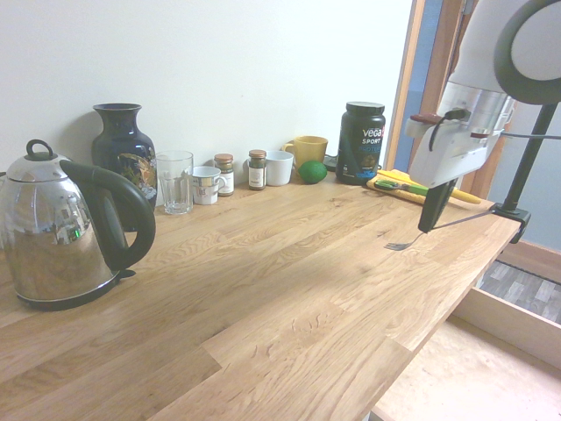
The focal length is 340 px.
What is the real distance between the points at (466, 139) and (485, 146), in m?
0.101
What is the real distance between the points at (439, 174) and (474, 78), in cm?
12.4
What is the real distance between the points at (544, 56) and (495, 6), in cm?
13.9
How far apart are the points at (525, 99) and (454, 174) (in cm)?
16.0
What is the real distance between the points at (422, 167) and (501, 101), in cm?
12.5
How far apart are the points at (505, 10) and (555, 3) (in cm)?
10.8
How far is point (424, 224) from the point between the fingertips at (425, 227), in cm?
1.2
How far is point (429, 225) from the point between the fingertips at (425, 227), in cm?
1.5
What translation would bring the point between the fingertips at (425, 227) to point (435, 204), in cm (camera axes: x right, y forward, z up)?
0.0, -3.6, 3.7
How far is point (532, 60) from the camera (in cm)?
31.0
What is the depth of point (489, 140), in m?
0.529
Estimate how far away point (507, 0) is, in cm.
38.9
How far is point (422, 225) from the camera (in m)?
0.556
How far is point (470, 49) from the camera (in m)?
0.427
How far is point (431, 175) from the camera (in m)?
0.436
